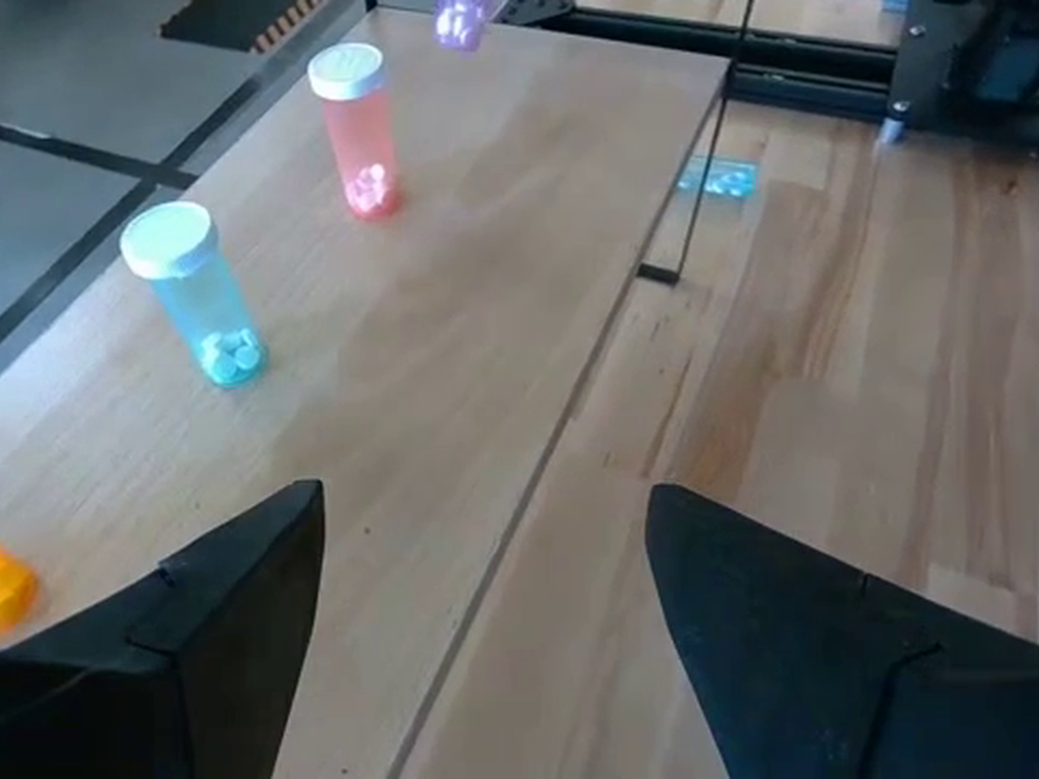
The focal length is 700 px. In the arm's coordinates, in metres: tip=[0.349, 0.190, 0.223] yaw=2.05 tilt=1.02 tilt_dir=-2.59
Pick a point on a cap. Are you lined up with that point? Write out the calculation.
Cap: pixel (167, 241)
Going straight down, the gripper lands at: (517, 680)
Gap right in the picture ≈ -0.090 m
Gap up in the picture ≈ 0.105 m
Picture right, in the arm's axes = (cos(yaw), sin(yaw)) = (cos(2.05), sin(2.05)) = (-0.461, 0.887)
Picture up, in the arm's axes = (-sin(yaw), cos(yaw)) = (-0.887, -0.461)
Move = gap right × picture right + gap up × picture up = -0.090 × (-0.461, 0.887) + 0.105 × (-0.887, -0.461) = (-0.052, -0.128) m
Goal = tip + move = (0.349, 0.190) + (-0.052, -0.128) = (0.297, 0.062) m
Length of the move = √((-0.052)² + (-0.128)²) = 0.138 m
Lined up (within 0.02 m)? 0.138 ≥ 0.02, so no
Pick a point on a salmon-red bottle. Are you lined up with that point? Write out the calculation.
Salmon-red bottle: pixel (347, 74)
Going straight down, the gripper lands at: (517, 680)
Gap right in the picture ≈ -0.044 m
Gap up in the picture ≈ 0.186 m
Picture right, in the arm's axes = (cos(yaw), sin(yaw)) = (cos(2.05), sin(2.05)) = (-0.461, 0.887)
Picture up, in the arm's axes = (-sin(yaw), cos(yaw)) = (-0.887, -0.461)
Move = gap right × picture right + gap up × picture up = -0.044 × (-0.461, 0.887) + 0.186 × (-0.887, -0.461) = (-0.145, -0.125) m
Goal = tip + move = (0.349, 0.190) + (-0.145, -0.125) = (0.204, 0.065) m
Length of the move = √((-0.145)² + (-0.125)²) = 0.191 m
Lined up (within 0.02 m)? 0.191 ≥ 0.02, so no
